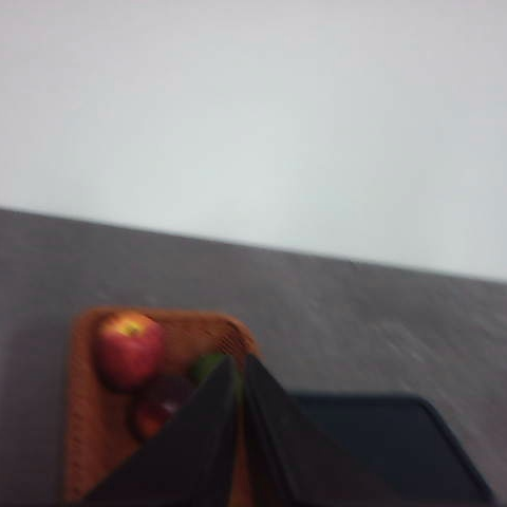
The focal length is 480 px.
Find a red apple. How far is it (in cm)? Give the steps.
Location: (130, 340)
Opposite edges: (129, 312), (129, 390)
Size in the image = 390 - 312 = 78 px
True size ≈ 7.8 cm
Depth = focal length × true size / size in the image = 480 × 7.8 / 78 = 48.0 cm
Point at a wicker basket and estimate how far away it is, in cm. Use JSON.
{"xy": [99, 438], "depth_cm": 43.1}
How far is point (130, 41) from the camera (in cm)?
67.0
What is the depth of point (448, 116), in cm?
86.1
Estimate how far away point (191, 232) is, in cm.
85.3
